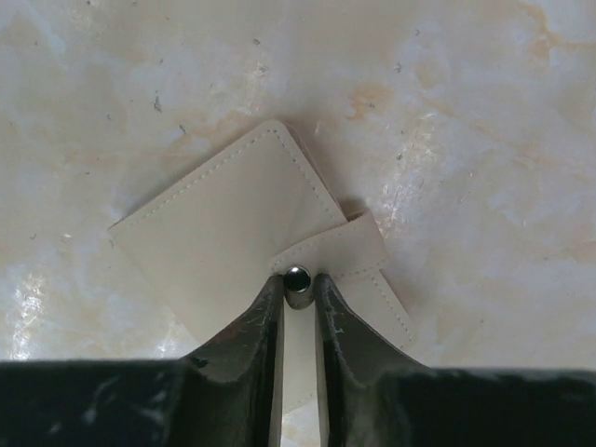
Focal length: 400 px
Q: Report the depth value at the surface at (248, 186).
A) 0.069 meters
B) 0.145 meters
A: B)
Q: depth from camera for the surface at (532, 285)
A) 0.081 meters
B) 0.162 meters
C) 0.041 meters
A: B)
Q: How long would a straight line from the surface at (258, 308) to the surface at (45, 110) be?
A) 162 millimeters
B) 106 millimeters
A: B)
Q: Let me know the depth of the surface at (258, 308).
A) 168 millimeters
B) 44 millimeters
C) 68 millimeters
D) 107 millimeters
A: D)
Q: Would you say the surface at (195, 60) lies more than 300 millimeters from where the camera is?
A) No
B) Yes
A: A)
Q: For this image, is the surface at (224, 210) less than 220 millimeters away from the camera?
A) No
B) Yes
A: B)
